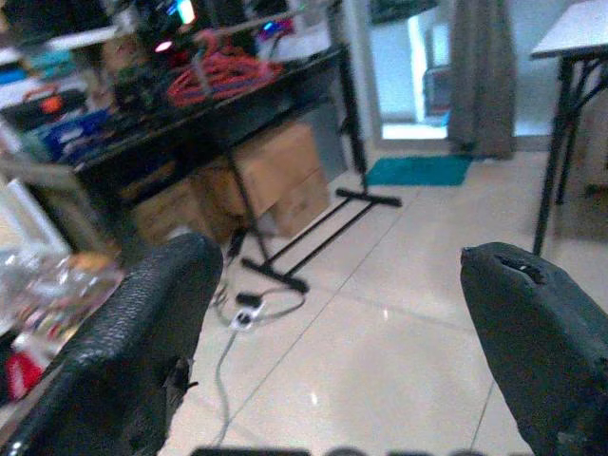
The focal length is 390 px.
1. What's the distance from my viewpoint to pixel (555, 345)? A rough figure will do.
7 centimetres, roughly.
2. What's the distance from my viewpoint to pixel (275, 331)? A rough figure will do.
125 centimetres, roughly.
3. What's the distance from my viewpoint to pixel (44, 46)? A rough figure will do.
129 centimetres, roughly.
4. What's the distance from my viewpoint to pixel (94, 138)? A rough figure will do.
118 centimetres, roughly.
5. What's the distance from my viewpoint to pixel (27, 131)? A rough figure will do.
124 centimetres, roughly.
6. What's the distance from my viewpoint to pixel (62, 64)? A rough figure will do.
133 centimetres, roughly.
